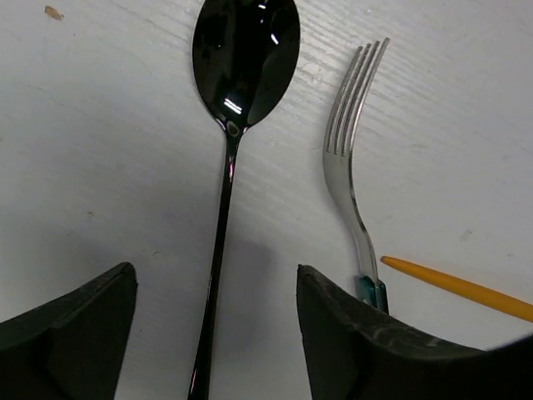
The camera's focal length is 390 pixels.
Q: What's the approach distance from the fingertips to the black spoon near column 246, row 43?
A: To be level with the black spoon near column 246, row 43, the gripper must still advance 0.053 m.
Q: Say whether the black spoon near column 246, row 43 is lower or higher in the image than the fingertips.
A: In the image, the black spoon near column 246, row 43 appears higher than the fingertips.
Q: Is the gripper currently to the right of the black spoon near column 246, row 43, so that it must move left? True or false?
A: false
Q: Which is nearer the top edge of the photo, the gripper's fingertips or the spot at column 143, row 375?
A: The gripper's fingertips are nearer the top of the photo than the spot at column 143, row 375.
